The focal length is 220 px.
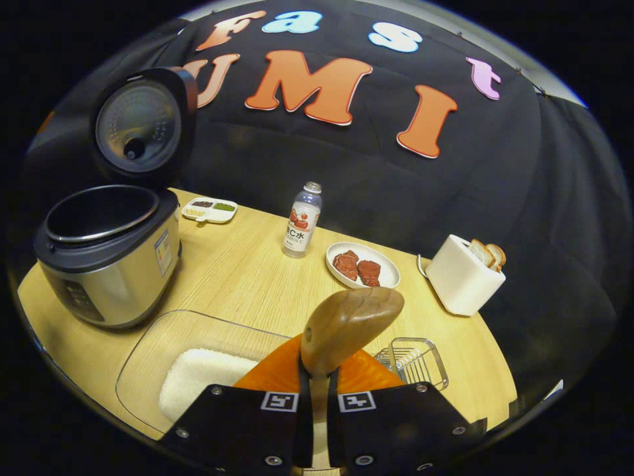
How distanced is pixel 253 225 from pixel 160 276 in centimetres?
39.8

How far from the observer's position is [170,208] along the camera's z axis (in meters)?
0.242

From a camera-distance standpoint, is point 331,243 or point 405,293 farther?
point 331,243

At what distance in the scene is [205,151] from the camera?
0.627 meters

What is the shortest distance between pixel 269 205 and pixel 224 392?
2.306 ft

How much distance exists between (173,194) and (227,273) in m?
0.202

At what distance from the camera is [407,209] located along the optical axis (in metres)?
0.675

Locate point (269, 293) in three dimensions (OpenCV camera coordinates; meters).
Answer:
(-0.088, 0.116, 0.375)

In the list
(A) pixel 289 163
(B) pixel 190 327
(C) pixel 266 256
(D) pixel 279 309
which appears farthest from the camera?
(A) pixel 289 163

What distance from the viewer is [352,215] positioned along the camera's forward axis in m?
0.708

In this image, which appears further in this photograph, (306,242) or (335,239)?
(335,239)

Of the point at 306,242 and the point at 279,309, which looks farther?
the point at 306,242

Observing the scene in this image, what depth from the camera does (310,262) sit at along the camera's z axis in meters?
0.508

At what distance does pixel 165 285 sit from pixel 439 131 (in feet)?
2.729

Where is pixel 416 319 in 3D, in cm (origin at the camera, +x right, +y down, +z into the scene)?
(22.0, 20.3, 39.9)

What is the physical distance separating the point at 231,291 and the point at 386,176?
1.896 ft

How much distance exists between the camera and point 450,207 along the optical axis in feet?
2.127

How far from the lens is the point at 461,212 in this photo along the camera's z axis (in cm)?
64.9

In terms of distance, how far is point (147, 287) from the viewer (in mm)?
189

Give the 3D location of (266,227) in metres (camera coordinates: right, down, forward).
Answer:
(-0.150, -0.035, 0.615)

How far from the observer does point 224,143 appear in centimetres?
61.5

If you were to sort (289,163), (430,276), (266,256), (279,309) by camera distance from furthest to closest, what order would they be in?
(289,163) → (430,276) → (266,256) → (279,309)

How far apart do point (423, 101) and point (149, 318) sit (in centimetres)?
91.6
